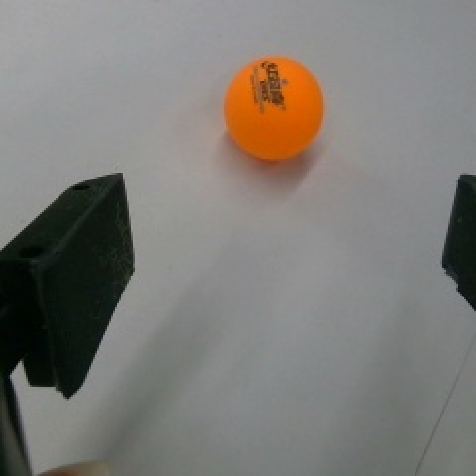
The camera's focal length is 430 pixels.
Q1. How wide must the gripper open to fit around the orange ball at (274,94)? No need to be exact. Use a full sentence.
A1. Edge to edge, the orange ball at (274,94) spans 37 mm.

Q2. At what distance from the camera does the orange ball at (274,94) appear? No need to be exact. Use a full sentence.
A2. Looking through the camera, the orange ball at (274,94) is about 156 mm away.

